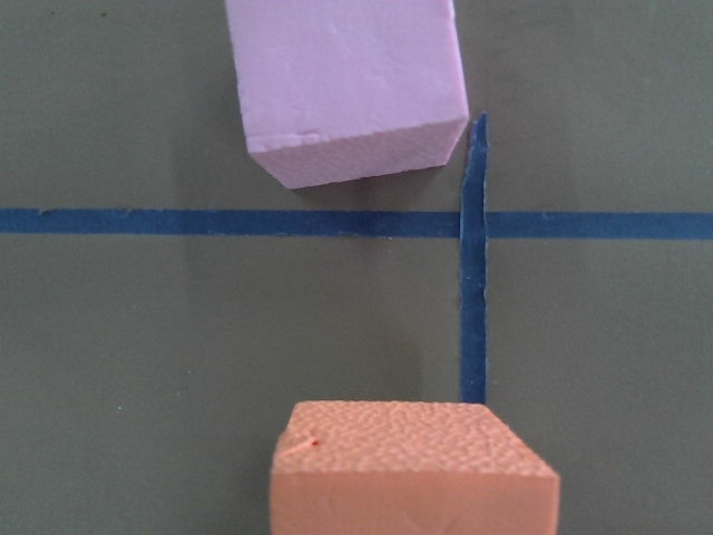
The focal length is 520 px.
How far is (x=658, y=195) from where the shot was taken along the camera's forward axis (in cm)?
18.7

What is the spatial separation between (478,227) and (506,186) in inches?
0.73

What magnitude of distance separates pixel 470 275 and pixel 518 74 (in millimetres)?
77

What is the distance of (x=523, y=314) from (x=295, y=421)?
3.88 inches

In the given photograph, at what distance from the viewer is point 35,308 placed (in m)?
0.20

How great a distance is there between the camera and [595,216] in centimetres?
18.8

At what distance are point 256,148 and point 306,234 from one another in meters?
0.07

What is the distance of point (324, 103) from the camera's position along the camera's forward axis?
12.9cm

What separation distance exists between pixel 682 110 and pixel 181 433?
22.1 centimetres

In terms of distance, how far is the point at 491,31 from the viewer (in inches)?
7.54

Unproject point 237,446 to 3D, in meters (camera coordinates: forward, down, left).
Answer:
(0.196, 0.067, 0.045)

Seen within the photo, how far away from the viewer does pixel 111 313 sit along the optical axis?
0.20m

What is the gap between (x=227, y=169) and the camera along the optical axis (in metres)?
0.20

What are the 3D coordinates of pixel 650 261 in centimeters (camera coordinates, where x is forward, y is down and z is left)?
(18.8, -0.3, -10.7)

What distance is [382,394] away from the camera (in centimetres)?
19.2

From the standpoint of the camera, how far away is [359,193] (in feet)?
0.63

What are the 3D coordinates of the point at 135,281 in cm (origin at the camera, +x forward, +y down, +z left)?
(19.8, 0.4, 8.5)

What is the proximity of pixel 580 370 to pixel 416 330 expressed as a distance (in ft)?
0.20
